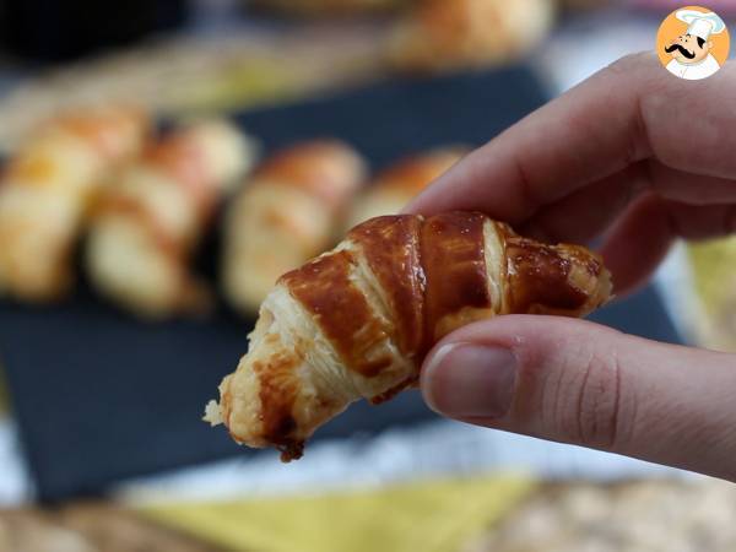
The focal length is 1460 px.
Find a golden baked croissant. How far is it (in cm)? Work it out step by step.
Location: (389, 315)
Edges: (209, 404), (577, 245)
Size in the image = √((577 − 209)² + (404 − 245)²) = 401 px
Real size ≈ 6.8 cm
Distance from the camera = focal length × real size / size in the image = 1460 × 6.8 / 401 = 24.8 cm
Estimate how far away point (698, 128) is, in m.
0.262
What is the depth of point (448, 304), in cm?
24.8
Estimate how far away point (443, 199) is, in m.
0.293
